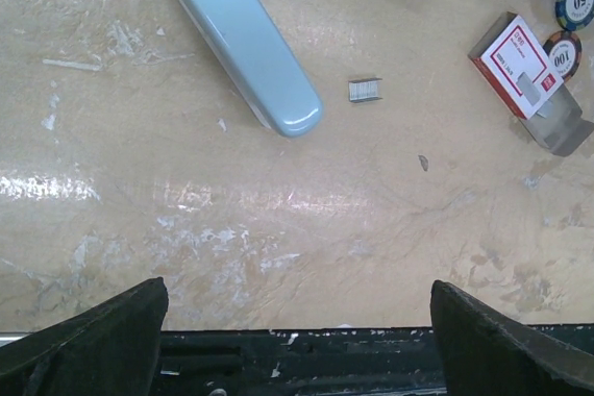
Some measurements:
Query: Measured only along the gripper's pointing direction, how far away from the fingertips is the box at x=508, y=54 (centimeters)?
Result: 19.9 cm ahead.
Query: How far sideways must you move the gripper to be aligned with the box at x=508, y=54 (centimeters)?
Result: My estimate is 13.3 cm right.
